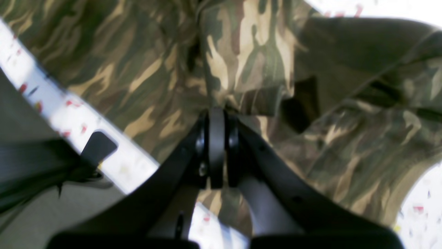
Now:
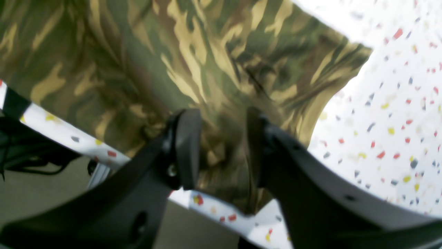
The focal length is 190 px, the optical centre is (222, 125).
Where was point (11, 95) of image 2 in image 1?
[92, 139]
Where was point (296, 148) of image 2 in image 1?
on the gripper
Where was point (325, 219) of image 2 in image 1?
on the gripper
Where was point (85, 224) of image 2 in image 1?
on the gripper
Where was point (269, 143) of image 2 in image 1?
on the gripper
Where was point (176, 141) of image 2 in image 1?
on the gripper
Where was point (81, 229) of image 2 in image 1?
on the gripper
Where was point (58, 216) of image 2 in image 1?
on the gripper
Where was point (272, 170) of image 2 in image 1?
on the gripper
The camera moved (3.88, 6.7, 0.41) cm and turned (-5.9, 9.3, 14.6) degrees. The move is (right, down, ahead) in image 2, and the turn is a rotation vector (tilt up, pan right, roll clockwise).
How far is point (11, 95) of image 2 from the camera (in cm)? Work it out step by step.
Match in image 1: (92, 139)
Lens distortion: too large to triangulate
Depth ≈ 18.8 cm
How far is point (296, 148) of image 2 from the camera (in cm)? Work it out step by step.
Match in image 1: it moves with the camera, so can't triangulate
Depth ≈ 7.8 cm
